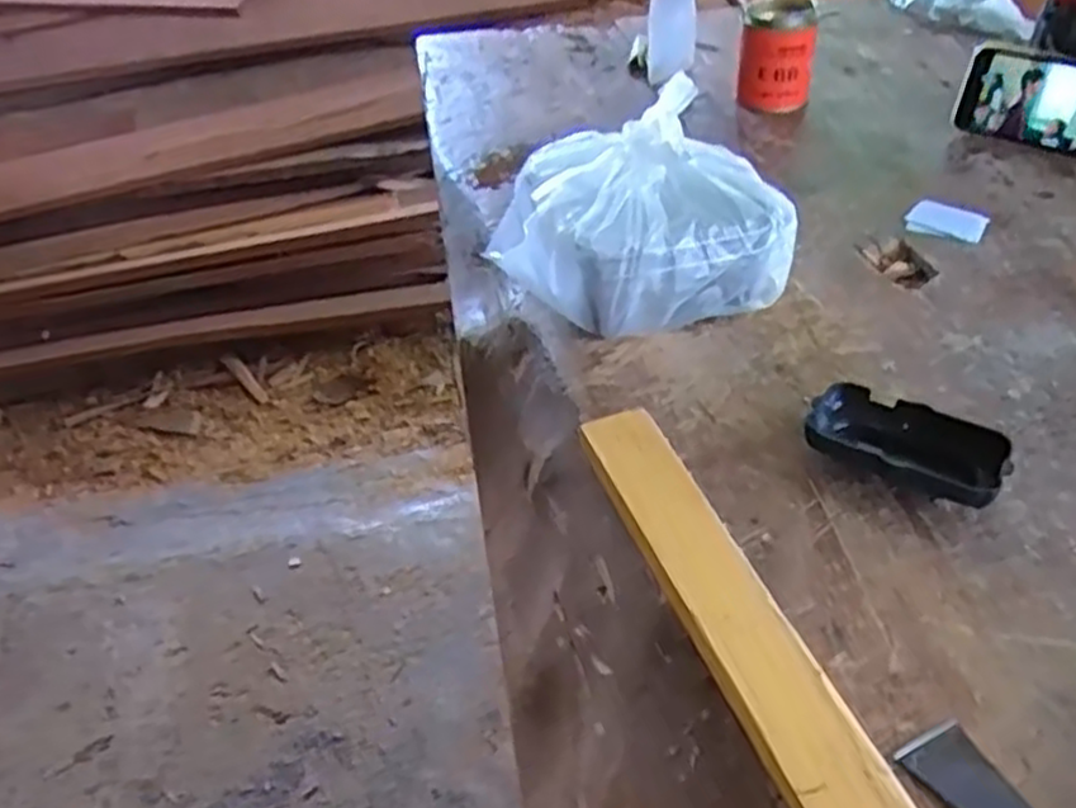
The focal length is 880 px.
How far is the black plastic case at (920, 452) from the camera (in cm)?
51.2
